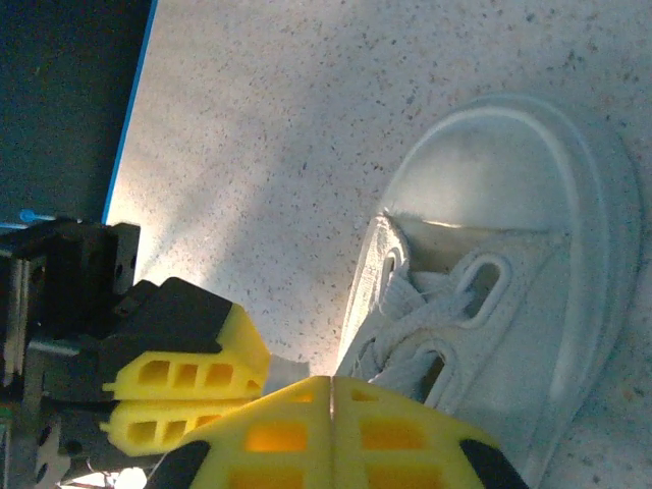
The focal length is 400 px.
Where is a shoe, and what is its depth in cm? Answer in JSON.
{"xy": [494, 279], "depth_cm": 11.9}
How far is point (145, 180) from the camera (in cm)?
48.5
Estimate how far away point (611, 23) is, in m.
0.147
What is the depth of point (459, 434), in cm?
6.4
